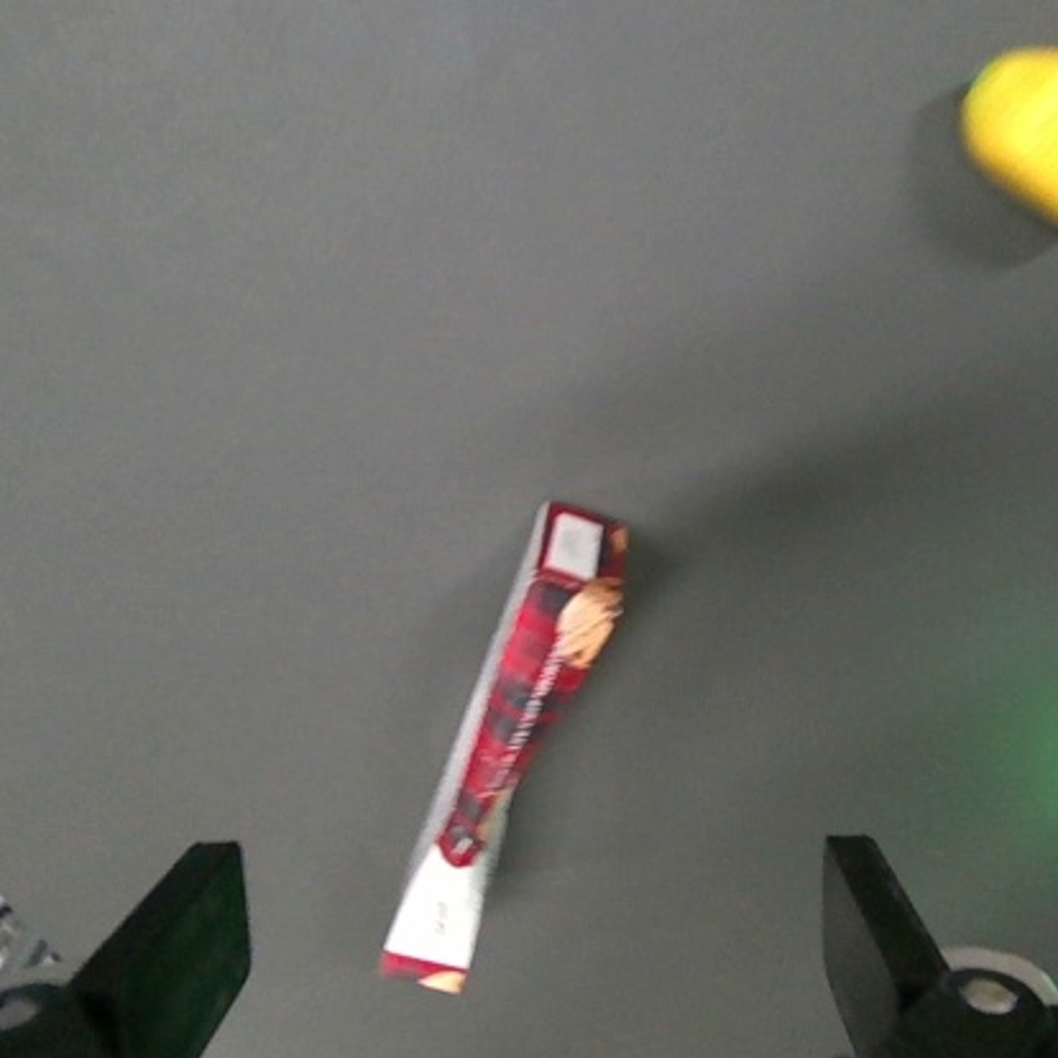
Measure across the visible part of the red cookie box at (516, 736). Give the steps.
Actual size ≈ 25.5 cm
Opposite edges: (425, 986), (597, 515)
Apparent size = √((597 − 425)² + (986 − 515)²) = 501 px
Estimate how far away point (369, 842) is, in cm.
56.4
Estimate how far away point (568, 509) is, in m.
0.48
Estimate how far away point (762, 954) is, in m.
0.61
